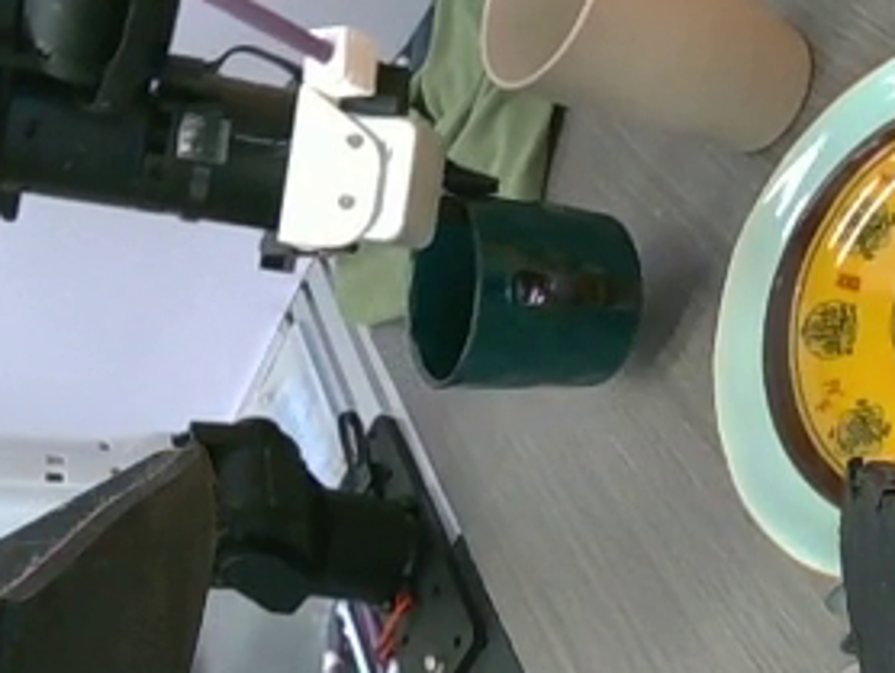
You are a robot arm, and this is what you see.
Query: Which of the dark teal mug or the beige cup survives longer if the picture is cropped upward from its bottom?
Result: The beige cup.
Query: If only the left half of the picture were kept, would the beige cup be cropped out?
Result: Yes.
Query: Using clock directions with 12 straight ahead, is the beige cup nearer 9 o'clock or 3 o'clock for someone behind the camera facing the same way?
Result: 3 o'clock.
